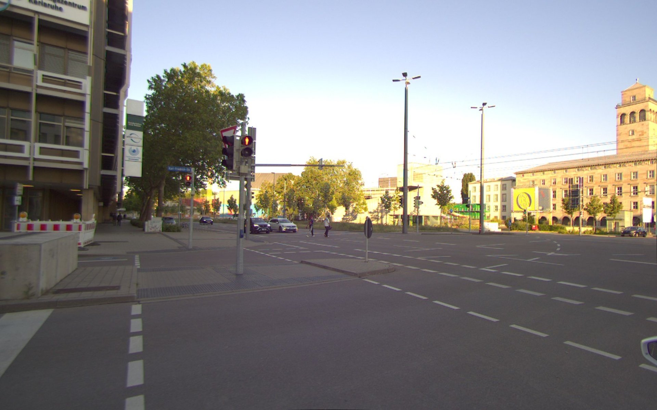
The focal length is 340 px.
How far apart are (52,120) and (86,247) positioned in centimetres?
1197

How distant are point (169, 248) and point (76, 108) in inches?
530

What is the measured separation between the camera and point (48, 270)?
5529 millimetres

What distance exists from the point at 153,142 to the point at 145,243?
75.5 feet

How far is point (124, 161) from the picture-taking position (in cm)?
2292

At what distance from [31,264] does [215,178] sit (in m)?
42.8

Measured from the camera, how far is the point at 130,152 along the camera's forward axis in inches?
910

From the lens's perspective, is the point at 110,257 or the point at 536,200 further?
the point at 536,200

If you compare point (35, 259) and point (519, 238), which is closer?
point (35, 259)

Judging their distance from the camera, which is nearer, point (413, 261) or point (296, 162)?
point (413, 261)

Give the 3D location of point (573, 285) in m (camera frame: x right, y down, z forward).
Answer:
(5.16, 1.60, 7.17)

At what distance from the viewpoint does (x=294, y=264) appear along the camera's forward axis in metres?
9.38

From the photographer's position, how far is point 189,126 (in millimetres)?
32365

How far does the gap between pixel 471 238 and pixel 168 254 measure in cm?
1770

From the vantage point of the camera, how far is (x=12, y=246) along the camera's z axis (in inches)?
188

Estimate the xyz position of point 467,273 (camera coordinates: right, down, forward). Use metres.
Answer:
(3.41, 1.59, 8.40)

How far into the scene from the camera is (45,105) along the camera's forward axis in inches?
794

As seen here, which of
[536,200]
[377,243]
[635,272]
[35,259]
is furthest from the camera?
[536,200]

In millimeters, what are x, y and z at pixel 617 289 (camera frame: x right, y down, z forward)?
(5760, 1597, 6774)

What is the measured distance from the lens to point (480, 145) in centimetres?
3951

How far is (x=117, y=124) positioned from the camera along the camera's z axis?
22.7 meters

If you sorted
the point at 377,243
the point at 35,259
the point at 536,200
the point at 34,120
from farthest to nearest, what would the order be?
the point at 536,200 > the point at 34,120 > the point at 377,243 > the point at 35,259

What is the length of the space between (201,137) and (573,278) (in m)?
30.6
